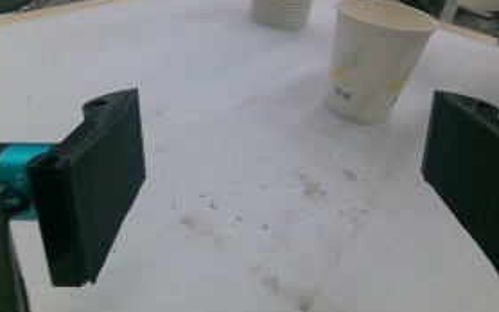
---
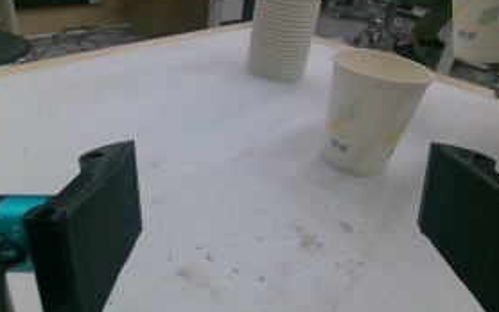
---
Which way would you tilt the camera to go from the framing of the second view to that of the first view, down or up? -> down
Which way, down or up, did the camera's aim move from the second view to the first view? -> down
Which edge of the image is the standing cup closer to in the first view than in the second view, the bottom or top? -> top
